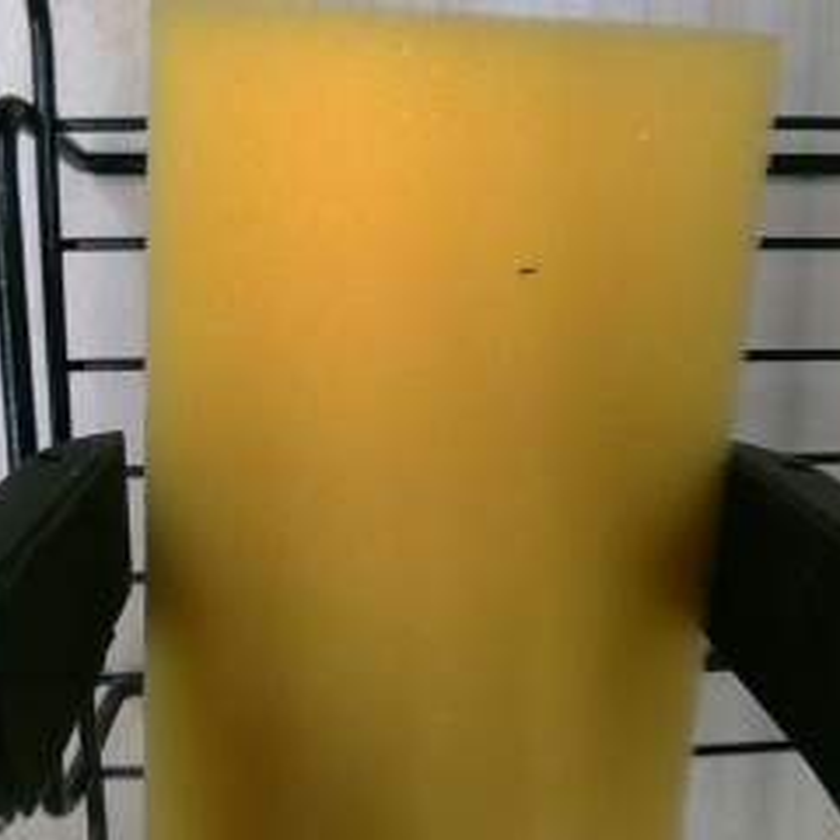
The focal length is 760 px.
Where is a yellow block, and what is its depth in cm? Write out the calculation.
Location: (460, 183)
Edge pixels: (147, 419), (725, 425)
Size in pixels = sqrt((725 - 147)^2 + (425 - 419)^2) = 578 px
Physical size ≈ 6.1 cm
Depth = focal length * physical size / size in pixels = 760 * 6.1 / 578 = 8.0 cm
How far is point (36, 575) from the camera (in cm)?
7.0
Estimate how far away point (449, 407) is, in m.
0.085
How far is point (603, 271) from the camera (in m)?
0.085
